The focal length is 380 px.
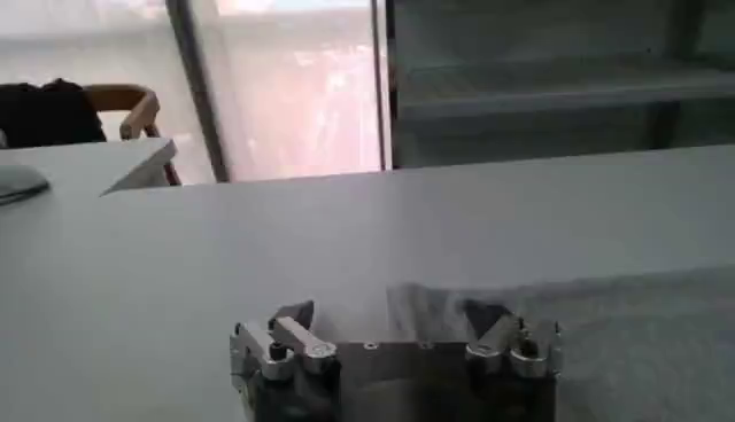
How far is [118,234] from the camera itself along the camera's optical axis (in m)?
0.33

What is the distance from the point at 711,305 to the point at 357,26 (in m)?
1.34

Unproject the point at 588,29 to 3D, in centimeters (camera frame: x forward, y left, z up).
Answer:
(117.8, -69.0, 58.6)

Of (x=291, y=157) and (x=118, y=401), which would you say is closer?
(x=118, y=401)

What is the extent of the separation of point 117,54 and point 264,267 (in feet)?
5.16

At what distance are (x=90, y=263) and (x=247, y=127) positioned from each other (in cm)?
132.8

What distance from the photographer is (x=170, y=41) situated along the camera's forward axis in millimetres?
1395

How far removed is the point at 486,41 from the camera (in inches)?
46.77

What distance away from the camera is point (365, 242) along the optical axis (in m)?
0.29

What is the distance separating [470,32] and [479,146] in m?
0.36

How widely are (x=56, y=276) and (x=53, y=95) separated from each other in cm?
130.9

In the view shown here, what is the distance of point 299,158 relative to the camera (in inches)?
62.40

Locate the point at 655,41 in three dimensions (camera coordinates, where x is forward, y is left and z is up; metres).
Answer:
(1.196, -0.912, 0.554)

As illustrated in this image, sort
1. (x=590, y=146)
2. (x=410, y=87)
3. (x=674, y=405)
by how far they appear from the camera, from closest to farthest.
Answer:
(x=674, y=405) → (x=410, y=87) → (x=590, y=146)

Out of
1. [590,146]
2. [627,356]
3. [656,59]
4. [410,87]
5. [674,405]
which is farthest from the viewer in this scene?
[590,146]

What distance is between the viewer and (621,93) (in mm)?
883

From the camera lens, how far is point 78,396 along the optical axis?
0.631ft

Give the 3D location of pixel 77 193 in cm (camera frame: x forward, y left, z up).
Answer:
(42.2, 32.7, 2.5)

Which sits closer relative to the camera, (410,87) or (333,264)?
(333,264)

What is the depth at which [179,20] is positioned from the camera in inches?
52.85

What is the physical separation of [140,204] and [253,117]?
121.5 centimetres

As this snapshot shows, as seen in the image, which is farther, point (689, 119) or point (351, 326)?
point (689, 119)

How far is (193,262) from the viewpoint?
288 millimetres
